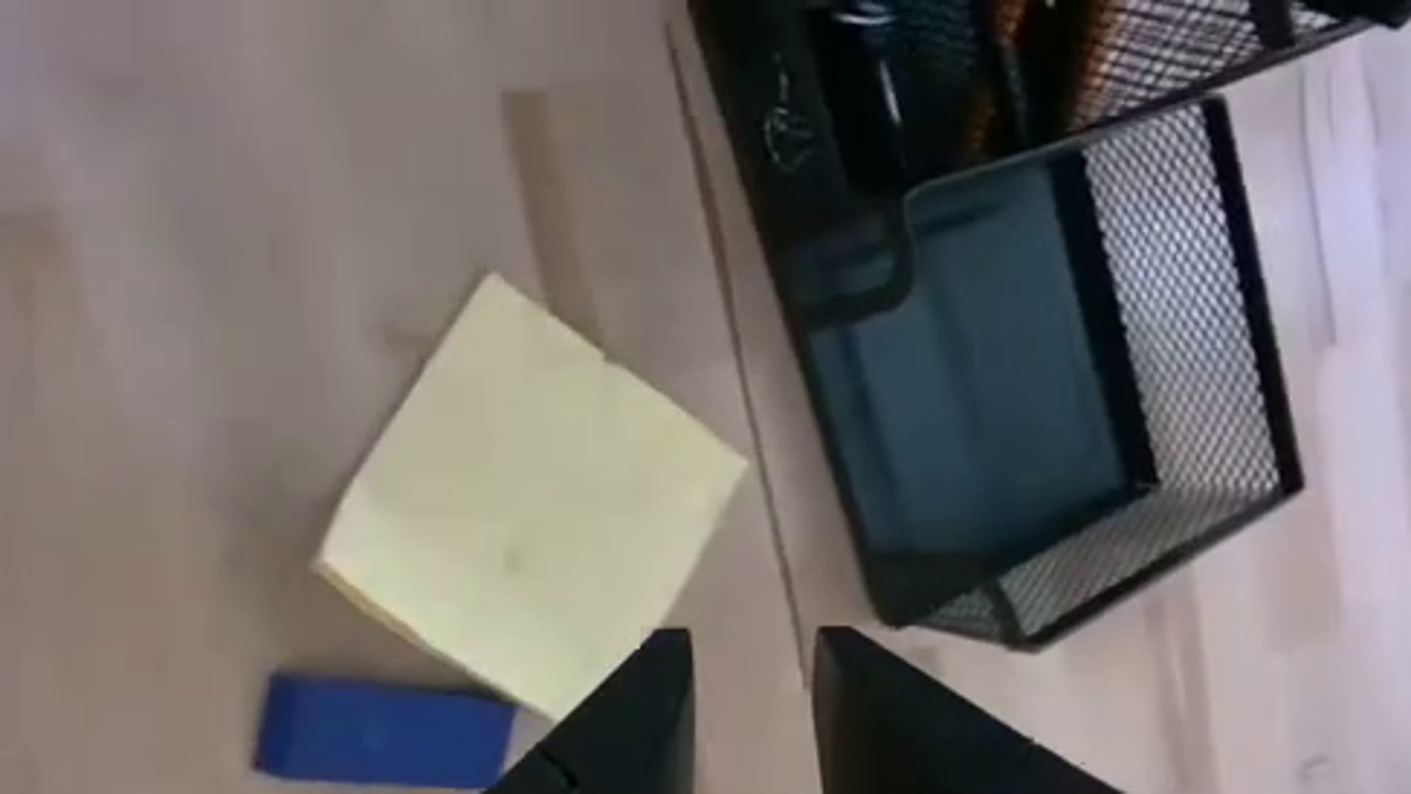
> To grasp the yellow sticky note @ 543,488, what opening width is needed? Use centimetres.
8
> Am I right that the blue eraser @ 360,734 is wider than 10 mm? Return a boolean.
true
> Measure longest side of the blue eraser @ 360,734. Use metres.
0.05
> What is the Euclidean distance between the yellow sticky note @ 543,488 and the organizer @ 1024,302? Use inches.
6
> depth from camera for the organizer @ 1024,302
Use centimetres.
26
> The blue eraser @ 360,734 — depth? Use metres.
0.19
